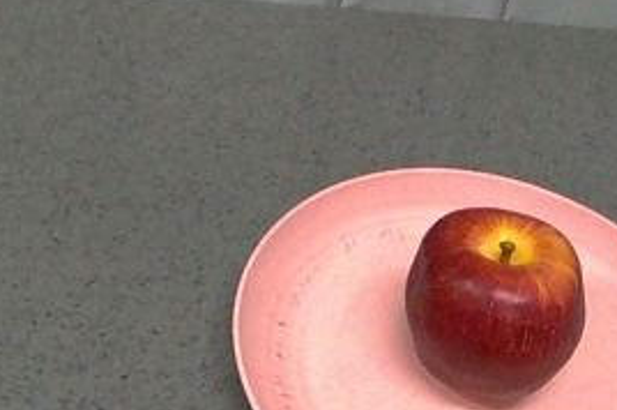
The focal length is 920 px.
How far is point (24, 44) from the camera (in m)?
0.654
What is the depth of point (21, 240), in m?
0.492
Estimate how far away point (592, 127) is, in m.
0.608
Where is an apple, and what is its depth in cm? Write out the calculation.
Position in the image: (493, 302)
Edges: (494, 208), (494, 406)
Apparent span = 406 − 208 = 198 px
Actual span ≈ 8.5 cm
Depth = focal length × actual span ÷ apparent span = 920 × 8.5 ÷ 198 = 39.5 cm
